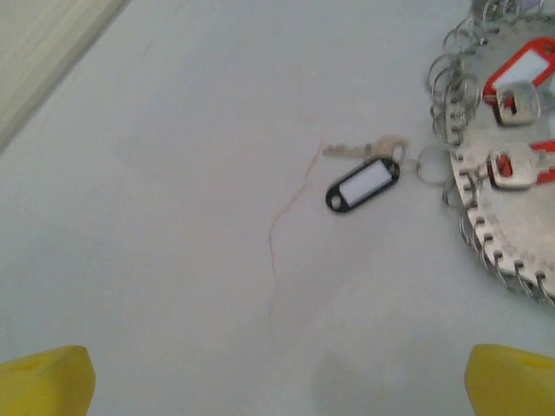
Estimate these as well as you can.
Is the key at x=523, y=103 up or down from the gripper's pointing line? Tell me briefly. Go up.
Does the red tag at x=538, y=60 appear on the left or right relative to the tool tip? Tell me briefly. Right, no doubt.
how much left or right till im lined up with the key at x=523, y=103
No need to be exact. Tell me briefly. 14 cm right.
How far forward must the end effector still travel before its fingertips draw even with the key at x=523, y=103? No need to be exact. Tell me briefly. Looks like 15 cm.
